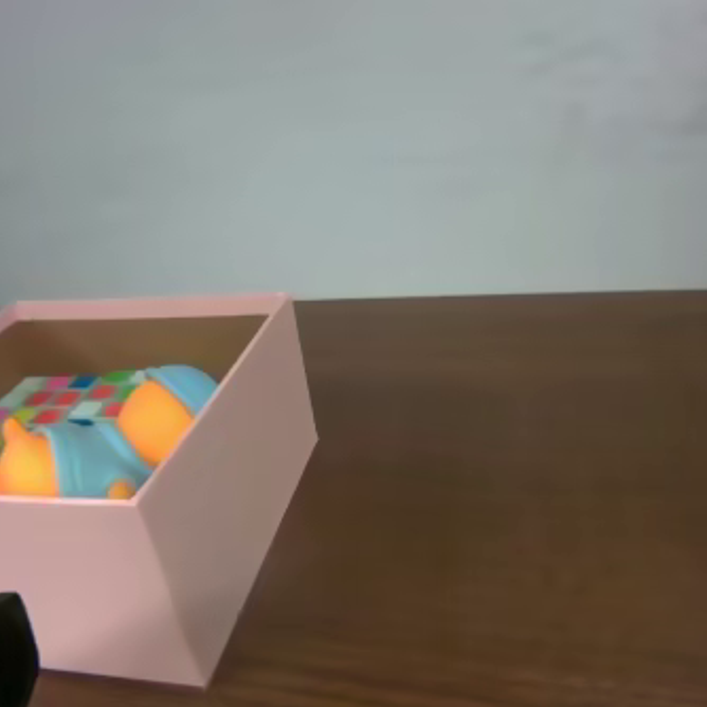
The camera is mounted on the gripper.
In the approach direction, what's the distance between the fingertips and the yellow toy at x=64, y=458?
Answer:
Roughly 17.1 cm.
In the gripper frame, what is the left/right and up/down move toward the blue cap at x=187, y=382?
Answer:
Go 8.4 cm left and 6.2 cm down.
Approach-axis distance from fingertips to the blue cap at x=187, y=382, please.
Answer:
21.6 cm from the fingertips.
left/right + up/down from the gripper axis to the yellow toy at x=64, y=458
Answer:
Move 12.6 cm left and 7.6 cm down.
